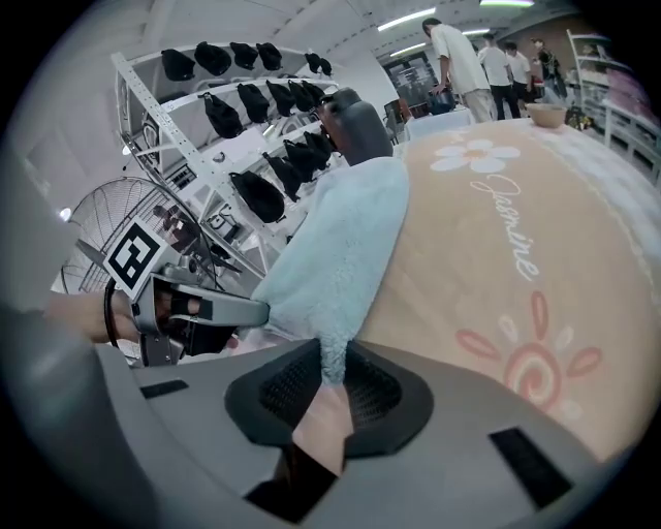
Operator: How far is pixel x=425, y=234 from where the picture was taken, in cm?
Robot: 15.8 cm
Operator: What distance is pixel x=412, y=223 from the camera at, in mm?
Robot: 178 mm
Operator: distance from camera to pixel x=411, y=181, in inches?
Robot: 9.5 in
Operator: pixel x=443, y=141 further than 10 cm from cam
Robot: yes
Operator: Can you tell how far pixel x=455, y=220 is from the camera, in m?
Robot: 0.144 m
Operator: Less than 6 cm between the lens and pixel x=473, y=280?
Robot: no
